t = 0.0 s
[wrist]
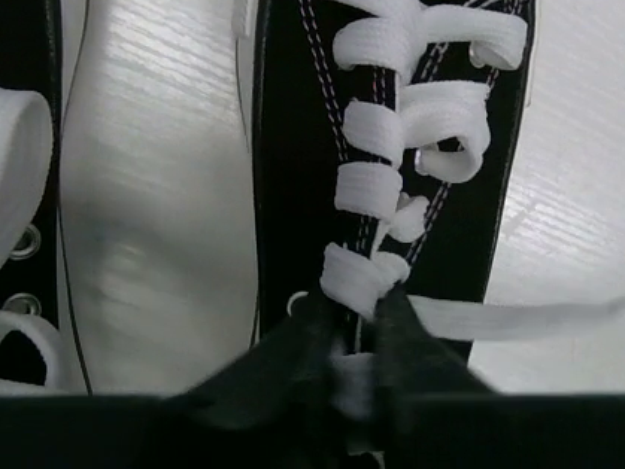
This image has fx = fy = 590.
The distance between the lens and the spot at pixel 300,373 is 86 millimeters.
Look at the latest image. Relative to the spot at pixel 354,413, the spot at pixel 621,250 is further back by 105 millimeters.
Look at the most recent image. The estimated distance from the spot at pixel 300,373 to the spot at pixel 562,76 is 158 millimeters.
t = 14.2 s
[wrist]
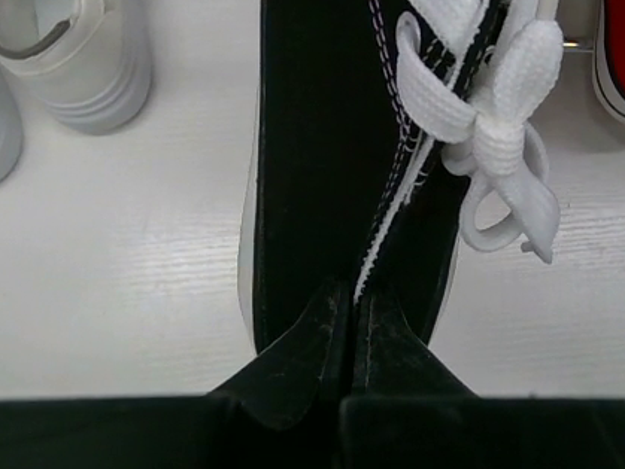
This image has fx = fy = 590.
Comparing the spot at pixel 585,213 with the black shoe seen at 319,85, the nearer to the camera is the black shoe seen at 319,85.
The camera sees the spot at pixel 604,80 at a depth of 302 millimeters.
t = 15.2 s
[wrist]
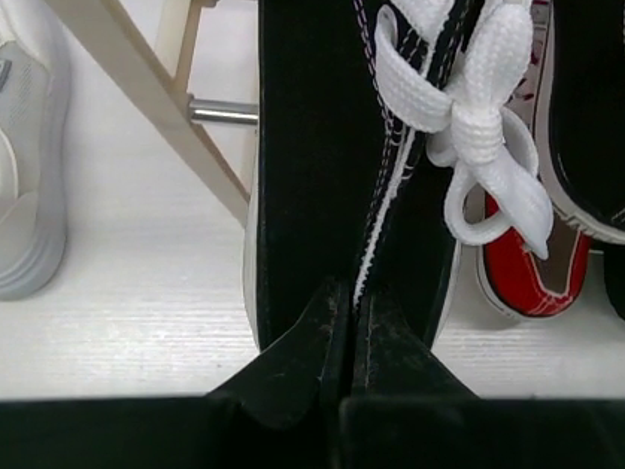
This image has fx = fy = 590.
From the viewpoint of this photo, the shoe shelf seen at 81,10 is 158 millimeters away.
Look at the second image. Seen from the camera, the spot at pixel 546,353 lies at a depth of 342 millimeters.
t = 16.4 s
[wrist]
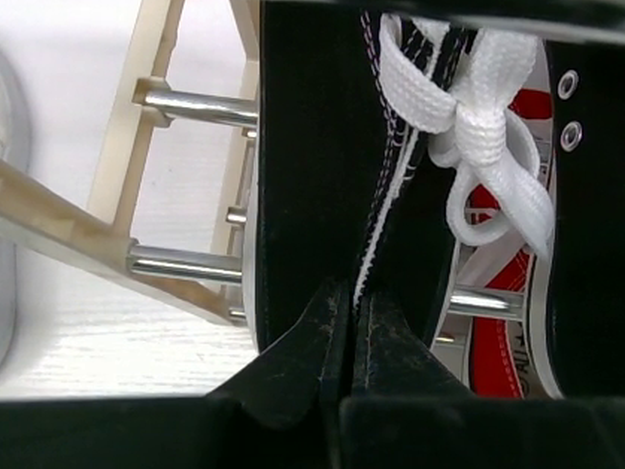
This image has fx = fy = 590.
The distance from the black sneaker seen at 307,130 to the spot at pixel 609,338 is 91 millimeters.
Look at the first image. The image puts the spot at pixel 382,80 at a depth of 132 millimeters.
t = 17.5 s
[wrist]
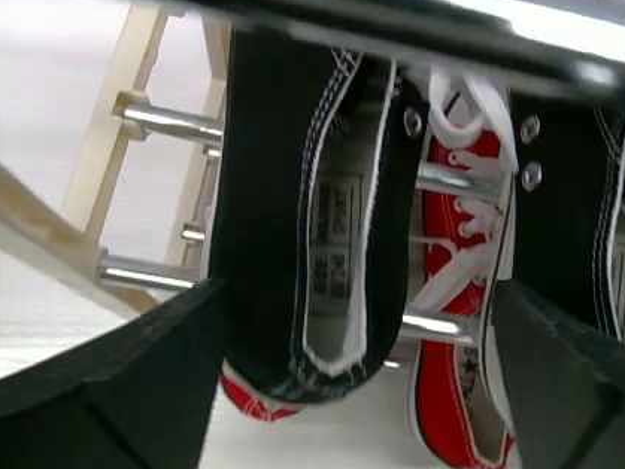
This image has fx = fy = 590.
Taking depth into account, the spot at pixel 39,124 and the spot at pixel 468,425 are 336 millimeters apart.
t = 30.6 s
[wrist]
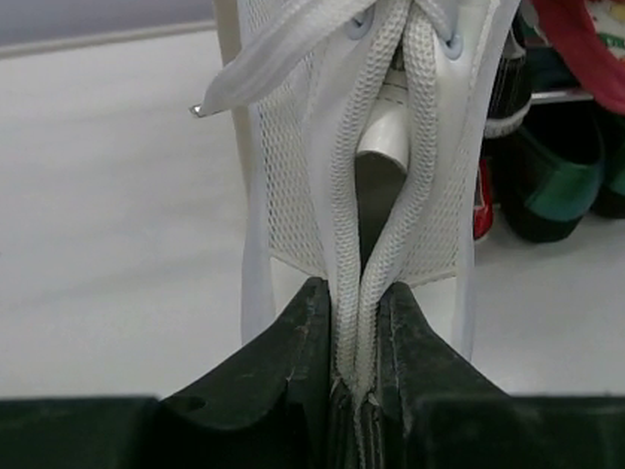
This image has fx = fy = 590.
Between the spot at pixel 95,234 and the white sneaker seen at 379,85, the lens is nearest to the white sneaker seen at 379,85.
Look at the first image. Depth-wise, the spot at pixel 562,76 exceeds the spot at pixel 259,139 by 41 millimeters.
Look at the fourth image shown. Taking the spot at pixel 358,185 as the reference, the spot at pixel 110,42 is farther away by 290 millimeters.
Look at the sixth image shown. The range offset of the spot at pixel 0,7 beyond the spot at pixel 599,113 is 136 millimeters.
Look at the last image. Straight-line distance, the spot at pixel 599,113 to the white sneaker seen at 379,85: 475 millimeters.
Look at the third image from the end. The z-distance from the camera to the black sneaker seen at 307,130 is 147 millimeters.
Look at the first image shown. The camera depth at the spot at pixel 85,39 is 170 millimeters.
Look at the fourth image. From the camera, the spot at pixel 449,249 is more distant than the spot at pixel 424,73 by 32 millimeters.
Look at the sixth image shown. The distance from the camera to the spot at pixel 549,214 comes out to 505 millimeters.
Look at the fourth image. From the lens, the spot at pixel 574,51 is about 160 millimeters away.
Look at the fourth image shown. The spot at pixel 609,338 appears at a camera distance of 136 millimeters.
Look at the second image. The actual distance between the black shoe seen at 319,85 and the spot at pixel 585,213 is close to 264 millimeters.
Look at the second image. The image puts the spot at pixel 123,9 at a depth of 369 millimeters.
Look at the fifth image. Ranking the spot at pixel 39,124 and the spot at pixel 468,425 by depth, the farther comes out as the spot at pixel 39,124.
